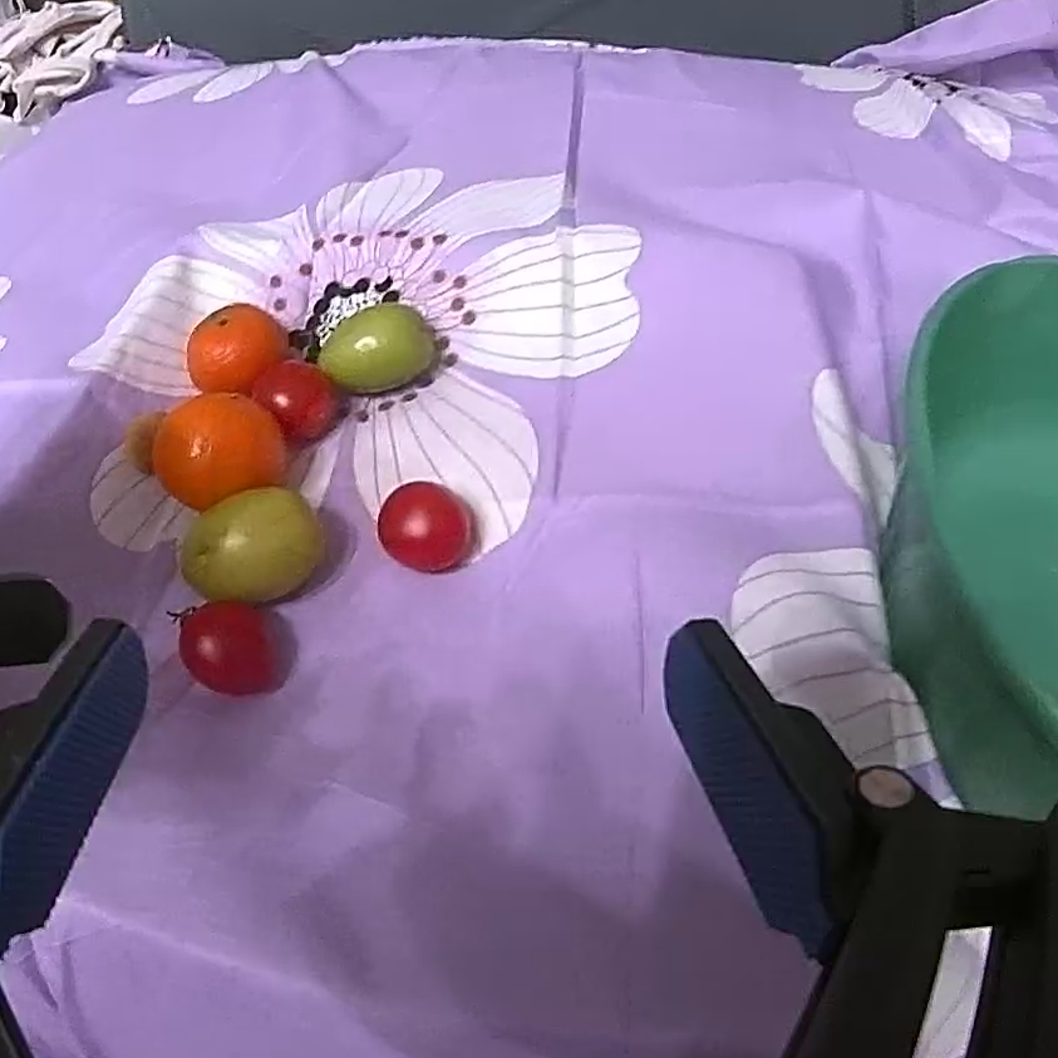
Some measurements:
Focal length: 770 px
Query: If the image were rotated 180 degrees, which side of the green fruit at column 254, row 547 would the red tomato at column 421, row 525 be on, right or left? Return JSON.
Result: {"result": "left"}
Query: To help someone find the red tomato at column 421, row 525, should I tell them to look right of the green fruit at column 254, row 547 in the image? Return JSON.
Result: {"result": "yes"}
